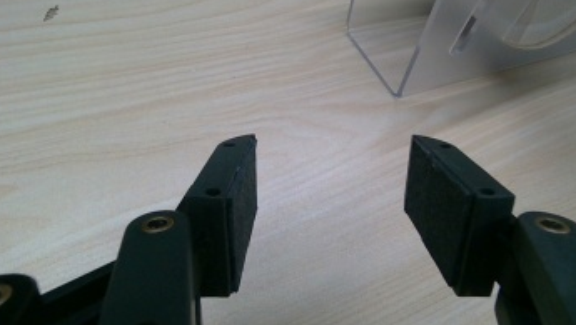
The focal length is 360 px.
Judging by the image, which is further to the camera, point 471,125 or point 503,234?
point 471,125

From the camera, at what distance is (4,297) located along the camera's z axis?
0.194 feet

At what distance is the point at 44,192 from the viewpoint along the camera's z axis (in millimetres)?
162

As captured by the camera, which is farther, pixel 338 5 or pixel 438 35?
pixel 338 5

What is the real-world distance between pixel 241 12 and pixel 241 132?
0.10 m

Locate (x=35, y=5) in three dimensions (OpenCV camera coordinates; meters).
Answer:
(-0.155, -0.097, 0.232)

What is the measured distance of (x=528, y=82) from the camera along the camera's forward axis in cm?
22.6

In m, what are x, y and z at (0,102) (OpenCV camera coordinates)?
(-0.143, -0.030, 0.188)

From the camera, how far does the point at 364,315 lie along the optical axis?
0.459ft

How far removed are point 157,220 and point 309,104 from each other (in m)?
0.14

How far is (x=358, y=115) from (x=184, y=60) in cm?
10.5

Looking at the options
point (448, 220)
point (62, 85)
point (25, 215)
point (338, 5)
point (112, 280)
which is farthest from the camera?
point (338, 5)

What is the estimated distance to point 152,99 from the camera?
196mm

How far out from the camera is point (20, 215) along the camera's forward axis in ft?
0.51

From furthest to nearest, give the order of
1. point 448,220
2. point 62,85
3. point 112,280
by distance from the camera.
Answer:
point 62,85 > point 448,220 > point 112,280

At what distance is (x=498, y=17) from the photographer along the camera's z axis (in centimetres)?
18.0

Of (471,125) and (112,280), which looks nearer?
(112,280)

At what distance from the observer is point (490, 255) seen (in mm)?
78

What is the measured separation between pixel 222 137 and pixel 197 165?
0.02 metres

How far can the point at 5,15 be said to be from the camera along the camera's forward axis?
225 millimetres

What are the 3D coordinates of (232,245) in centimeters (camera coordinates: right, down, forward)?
(-1.2, 1.9, 8.1)
